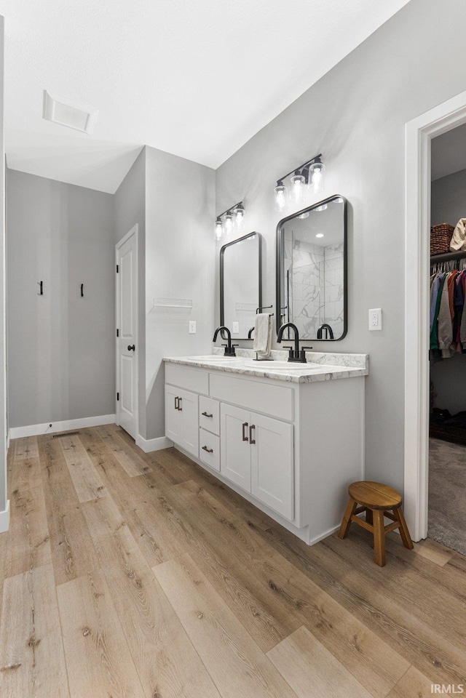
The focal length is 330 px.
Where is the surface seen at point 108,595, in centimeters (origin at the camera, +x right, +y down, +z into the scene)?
(-50, 98, 132)

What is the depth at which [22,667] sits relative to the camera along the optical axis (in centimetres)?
103

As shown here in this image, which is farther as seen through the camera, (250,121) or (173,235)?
(173,235)

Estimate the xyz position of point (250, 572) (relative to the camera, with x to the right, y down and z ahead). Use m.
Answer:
(0.08, 0.97, 1.44)

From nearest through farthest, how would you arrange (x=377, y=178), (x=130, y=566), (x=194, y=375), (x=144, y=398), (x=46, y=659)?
(x=46, y=659), (x=130, y=566), (x=377, y=178), (x=194, y=375), (x=144, y=398)

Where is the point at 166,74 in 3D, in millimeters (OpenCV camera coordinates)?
(-426, -1759, 2121)

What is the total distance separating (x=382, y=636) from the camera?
3.68ft

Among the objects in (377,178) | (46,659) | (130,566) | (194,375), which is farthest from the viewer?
(194,375)

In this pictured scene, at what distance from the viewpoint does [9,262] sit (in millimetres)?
3301

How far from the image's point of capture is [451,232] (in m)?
3.22

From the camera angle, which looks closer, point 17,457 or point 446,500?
point 446,500

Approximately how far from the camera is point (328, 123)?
2.05m

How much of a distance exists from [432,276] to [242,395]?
8.56 feet

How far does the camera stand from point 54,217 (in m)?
3.55

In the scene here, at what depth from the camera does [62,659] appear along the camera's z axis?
105cm

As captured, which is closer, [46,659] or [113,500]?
[46,659]

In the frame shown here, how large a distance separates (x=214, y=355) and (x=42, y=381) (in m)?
1.86

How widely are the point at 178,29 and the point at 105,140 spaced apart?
129cm

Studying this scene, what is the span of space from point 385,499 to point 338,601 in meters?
0.49

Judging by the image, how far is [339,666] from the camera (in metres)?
1.02

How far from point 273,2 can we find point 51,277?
300cm

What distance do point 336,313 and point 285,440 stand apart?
34.3 inches

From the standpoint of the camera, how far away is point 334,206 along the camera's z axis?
203 centimetres
